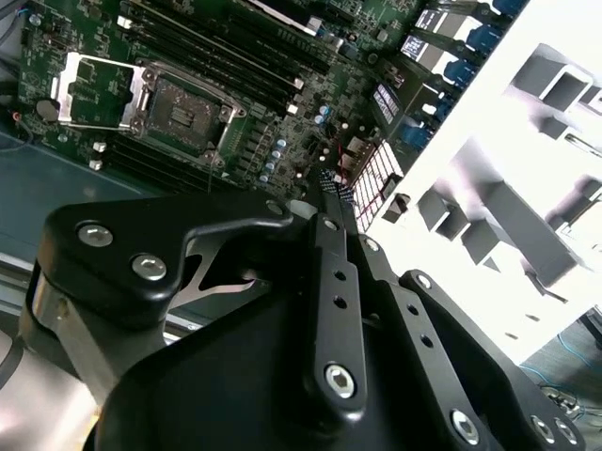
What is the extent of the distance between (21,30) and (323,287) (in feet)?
1.27

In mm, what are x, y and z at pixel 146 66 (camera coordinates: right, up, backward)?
(-131, 135, -318)

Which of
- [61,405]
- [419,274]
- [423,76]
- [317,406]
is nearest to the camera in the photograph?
[317,406]

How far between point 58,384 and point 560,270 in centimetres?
49.1

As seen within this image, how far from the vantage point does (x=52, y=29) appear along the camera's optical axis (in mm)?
307

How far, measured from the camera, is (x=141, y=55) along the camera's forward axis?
31.6 cm

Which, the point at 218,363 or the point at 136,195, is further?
the point at 136,195

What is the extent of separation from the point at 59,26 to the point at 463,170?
388 mm

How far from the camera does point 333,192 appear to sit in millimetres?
154

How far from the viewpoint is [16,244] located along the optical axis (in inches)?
10.40

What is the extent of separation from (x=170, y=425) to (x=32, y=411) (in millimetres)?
441

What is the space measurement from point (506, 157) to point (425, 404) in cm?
36.5

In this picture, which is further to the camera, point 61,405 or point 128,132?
point 61,405

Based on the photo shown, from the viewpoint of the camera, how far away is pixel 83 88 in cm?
33.3

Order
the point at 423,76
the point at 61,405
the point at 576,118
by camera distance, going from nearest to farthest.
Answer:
the point at 423,76 → the point at 576,118 → the point at 61,405

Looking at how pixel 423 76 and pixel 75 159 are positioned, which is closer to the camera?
pixel 423 76

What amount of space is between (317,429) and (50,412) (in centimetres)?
44.8

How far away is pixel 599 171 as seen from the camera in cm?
37.1

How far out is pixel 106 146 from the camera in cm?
35.0

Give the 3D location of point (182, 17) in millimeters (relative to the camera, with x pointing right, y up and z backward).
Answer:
(-94, 167, -298)

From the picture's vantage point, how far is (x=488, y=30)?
192mm

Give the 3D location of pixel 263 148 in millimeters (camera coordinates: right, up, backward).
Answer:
(-34, 71, -356)

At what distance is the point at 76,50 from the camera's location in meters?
0.32
